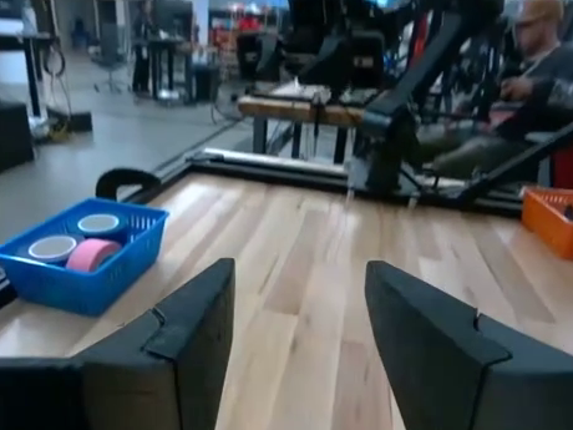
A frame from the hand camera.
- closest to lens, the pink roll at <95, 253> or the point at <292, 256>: pink roll at <95, 253>
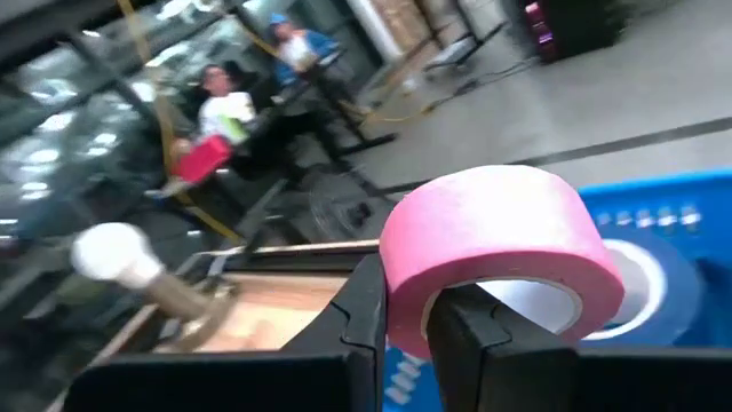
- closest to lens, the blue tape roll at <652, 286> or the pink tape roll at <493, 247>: pink tape roll
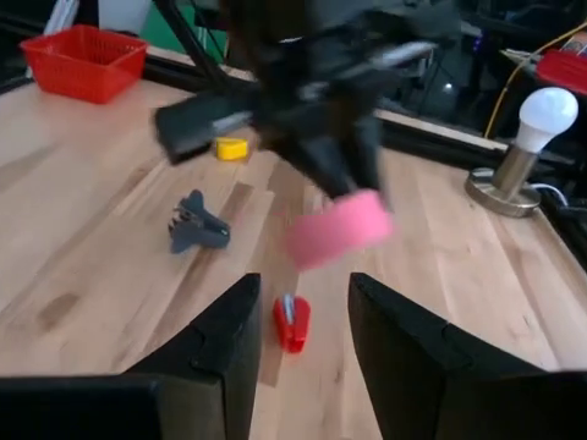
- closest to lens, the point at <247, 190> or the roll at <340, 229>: roll at <340, 229>
